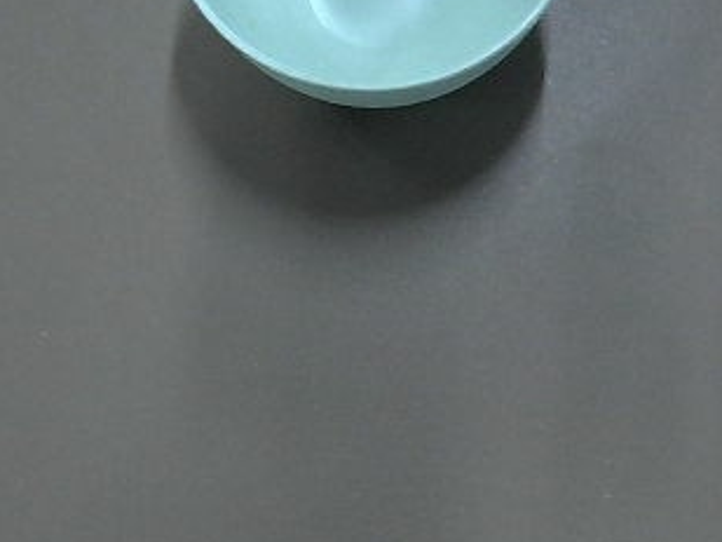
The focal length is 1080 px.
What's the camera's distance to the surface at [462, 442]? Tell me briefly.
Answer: Depth: 369 mm.
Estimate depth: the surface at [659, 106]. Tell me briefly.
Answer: Depth: 396 mm.
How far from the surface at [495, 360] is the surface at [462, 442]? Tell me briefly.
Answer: Around 31 mm.
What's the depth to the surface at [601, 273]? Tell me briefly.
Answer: Somewhere near 381 mm.
